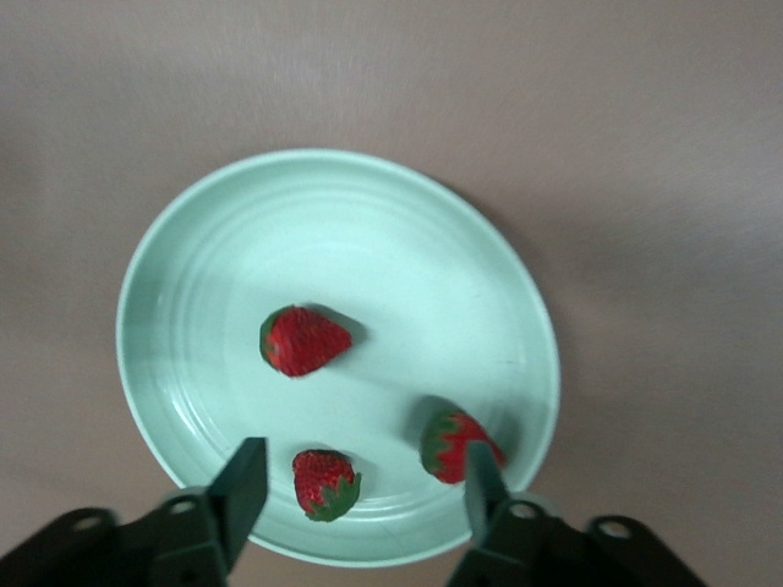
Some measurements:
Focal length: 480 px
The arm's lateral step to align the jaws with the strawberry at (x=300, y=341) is 1.2 in to the left.
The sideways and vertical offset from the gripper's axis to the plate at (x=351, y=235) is 0.3 in to the left and 3.4 in up.
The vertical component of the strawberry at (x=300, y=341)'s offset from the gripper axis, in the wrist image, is 1.6 in up.
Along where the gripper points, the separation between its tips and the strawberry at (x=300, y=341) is 1.6 in.
